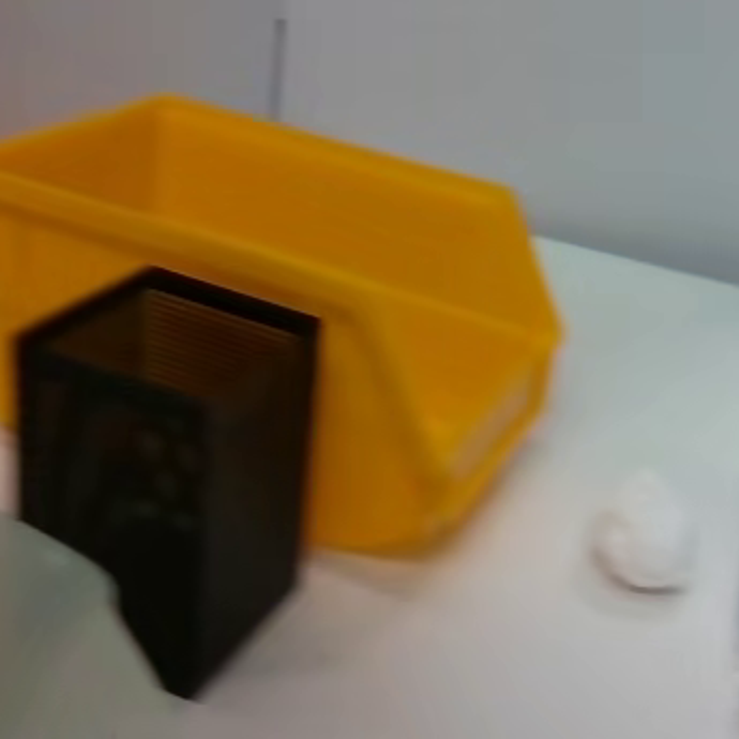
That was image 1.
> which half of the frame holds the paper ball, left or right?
Right.
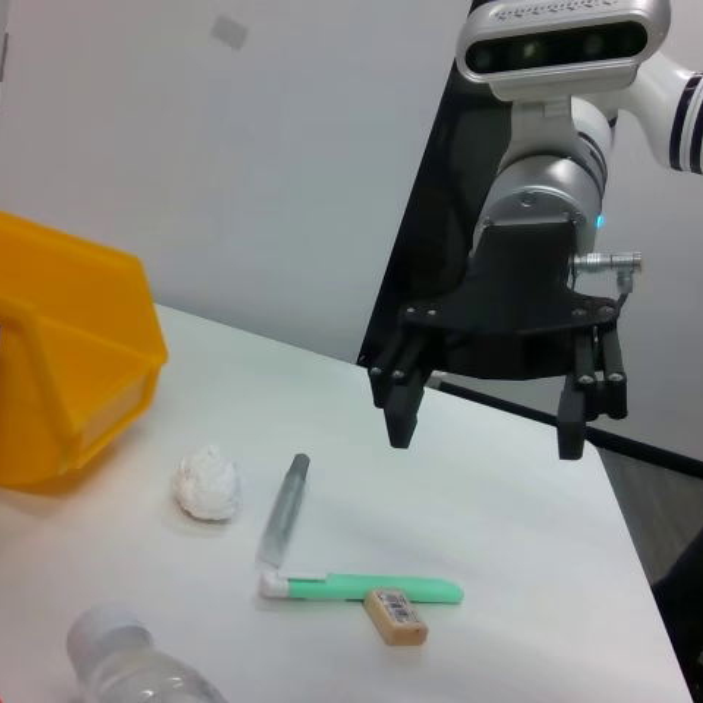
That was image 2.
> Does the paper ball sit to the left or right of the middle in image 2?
Left.
